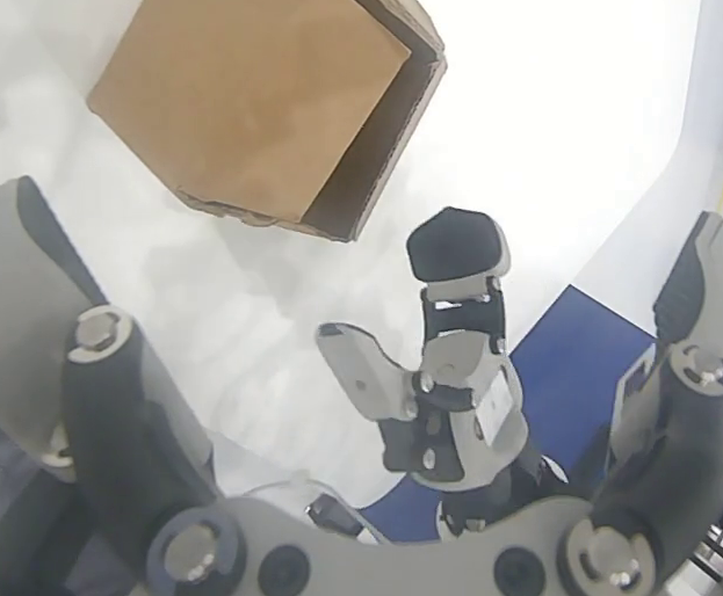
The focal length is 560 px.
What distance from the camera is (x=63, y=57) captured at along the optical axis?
19.2cm

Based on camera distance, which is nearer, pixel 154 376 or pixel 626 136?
pixel 154 376

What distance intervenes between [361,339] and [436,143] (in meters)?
0.18

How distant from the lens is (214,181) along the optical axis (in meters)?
0.18

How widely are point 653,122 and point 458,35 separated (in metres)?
0.40

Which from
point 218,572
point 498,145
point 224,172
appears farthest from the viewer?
point 498,145

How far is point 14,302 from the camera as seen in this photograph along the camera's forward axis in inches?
3.58

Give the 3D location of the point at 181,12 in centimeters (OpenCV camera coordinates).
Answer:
(-6.3, -9.7, 18.1)

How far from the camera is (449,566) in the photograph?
2.58 inches

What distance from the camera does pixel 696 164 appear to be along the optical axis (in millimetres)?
3076

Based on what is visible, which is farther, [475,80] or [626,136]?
[626,136]

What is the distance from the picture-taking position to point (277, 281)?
333 millimetres

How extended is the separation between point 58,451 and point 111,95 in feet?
0.51

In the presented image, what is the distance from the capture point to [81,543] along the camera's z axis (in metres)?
0.09

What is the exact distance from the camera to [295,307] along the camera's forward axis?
0.36m

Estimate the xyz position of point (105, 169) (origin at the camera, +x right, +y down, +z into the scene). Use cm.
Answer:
(-10.5, -5.2, 22.8)

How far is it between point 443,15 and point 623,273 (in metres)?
3.32

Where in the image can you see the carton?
(257, 88)
